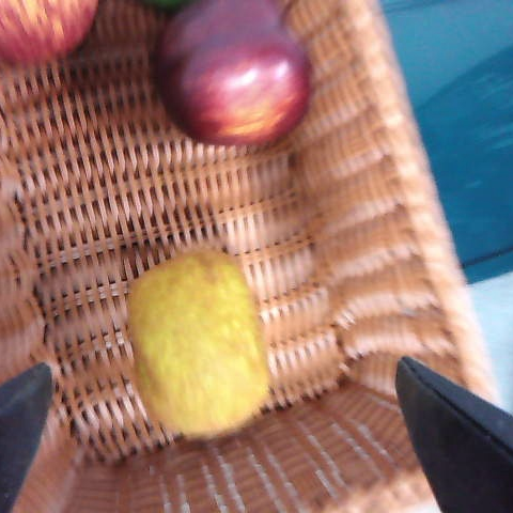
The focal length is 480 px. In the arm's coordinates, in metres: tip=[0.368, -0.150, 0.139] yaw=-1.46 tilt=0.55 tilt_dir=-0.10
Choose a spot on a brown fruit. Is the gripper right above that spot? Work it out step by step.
Brown fruit: pixel (195, 340)
Where the gripper would land: (210, 366)
Error right in the picture ≈ -0.006 m
Error up in the picture ≈ 0.009 m
Picture right, in the arm's axes = (cos(yaw), sin(yaw)) = (cos(-1.46), sin(-1.46)) = (0.111, -0.994)
Picture up, in the arm's axes = (-sin(yaw), cos(yaw)) = (0.994, 0.111)
Move = error right · picture right + error up · picture up = -0.006 · (0.111, -0.994) + 0.009 · (0.994, 0.111) = (0.008, 0.007) m
Target = tip + move = (0.368, -0.150) + (0.008, 0.007) = (0.376, -0.143) m
Length of the move = √(0.008² + 0.007²) = 0.011 m
Lined up (within 0.02 m)? 0.011 < 0.02, so yes
